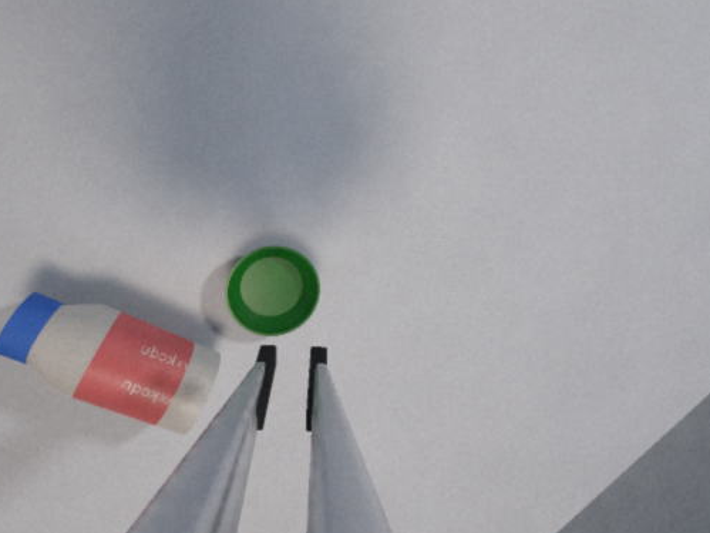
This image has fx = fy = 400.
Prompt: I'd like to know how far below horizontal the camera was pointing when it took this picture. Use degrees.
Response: 66 deg

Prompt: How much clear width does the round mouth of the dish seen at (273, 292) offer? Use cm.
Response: 4.9cm

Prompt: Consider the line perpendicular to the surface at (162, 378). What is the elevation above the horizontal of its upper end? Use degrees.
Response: 61 deg

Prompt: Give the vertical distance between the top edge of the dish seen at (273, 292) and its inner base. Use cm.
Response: 0.9cm

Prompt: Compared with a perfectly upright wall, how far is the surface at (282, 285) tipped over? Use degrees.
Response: 90 deg

